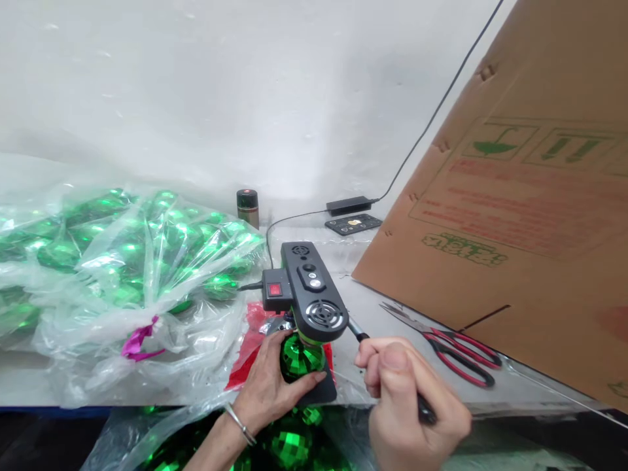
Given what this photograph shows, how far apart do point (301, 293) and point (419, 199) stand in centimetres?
28.7

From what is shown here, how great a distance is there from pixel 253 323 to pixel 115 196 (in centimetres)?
54.5

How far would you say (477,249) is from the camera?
0.369 metres

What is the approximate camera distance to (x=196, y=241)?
386mm

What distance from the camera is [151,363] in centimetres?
24.0

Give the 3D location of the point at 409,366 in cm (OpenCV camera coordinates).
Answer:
(6.0, 11.3, 14.4)

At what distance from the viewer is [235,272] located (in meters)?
0.355

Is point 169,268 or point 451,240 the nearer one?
point 169,268

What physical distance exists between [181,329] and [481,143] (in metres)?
0.560

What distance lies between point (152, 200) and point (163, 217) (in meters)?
0.100

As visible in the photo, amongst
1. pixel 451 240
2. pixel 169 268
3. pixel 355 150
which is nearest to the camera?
pixel 169 268

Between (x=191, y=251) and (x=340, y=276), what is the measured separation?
0.377 meters

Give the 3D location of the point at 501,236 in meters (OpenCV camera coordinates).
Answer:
(0.268, 0.002, 0.345)

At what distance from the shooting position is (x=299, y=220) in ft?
1.876

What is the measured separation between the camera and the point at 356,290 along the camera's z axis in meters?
0.524

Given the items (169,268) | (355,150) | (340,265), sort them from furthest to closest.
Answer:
(355,150), (340,265), (169,268)

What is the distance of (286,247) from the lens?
0.287 meters

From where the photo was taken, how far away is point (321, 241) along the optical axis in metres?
0.494

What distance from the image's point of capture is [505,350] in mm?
451

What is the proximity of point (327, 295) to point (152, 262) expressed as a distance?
1.030 ft

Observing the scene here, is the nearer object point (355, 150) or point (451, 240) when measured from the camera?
point (451, 240)

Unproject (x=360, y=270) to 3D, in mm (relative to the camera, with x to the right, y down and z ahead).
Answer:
(107, 111, 512)

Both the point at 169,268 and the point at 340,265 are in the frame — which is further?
the point at 340,265
